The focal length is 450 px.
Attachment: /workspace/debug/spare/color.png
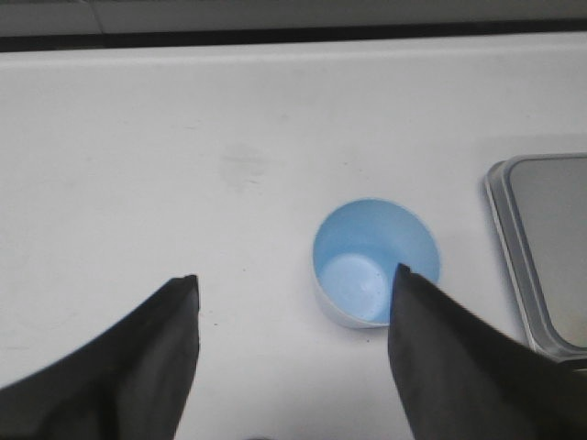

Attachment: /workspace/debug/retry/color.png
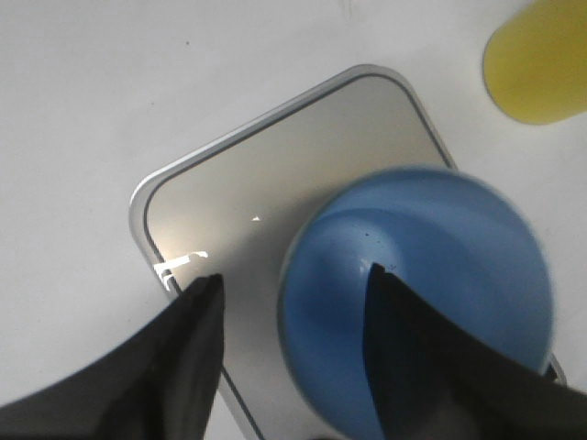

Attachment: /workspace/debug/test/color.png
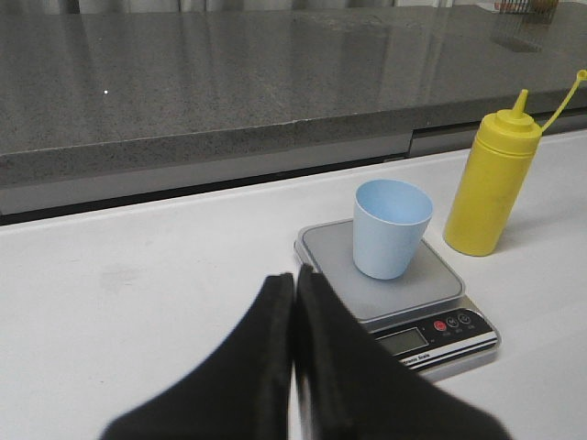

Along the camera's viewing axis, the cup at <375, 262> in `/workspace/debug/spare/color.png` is 339 mm out.
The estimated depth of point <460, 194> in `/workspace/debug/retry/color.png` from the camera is 147 mm.
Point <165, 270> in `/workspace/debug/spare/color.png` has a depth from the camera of 330 mm.
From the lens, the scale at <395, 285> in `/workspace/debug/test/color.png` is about 456 mm away.
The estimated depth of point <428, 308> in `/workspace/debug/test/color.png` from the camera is 443 mm.
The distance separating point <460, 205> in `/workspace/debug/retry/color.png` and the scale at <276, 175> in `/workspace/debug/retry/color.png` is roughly 80 mm.
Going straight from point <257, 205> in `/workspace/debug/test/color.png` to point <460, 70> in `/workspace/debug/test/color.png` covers 476 mm.
